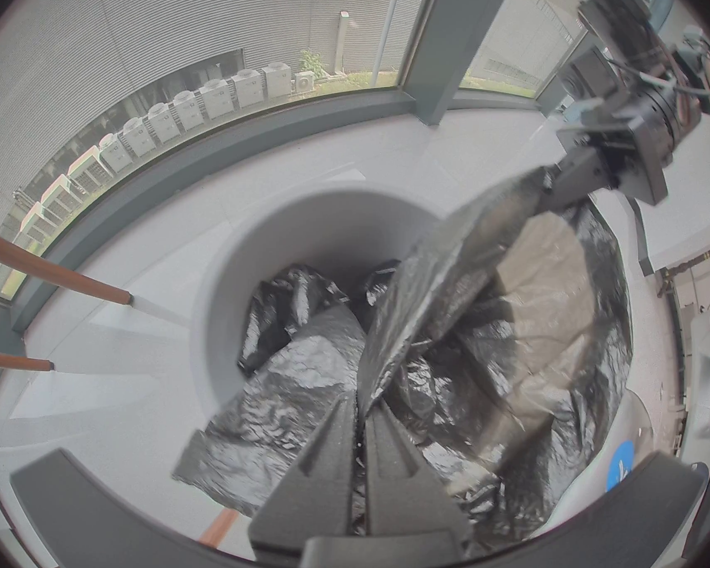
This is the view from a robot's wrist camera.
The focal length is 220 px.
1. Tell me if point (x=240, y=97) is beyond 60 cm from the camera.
no
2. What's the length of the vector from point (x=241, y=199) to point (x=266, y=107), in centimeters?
About 25.1 cm.
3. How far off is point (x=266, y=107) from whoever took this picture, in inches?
Roughly 16.0 in from the viewpoint.
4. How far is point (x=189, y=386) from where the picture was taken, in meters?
It's roughly 0.284 m from the lens.
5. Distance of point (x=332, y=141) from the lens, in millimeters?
Depth: 489 mm.
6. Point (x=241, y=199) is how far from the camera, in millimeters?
The depth is 399 mm.
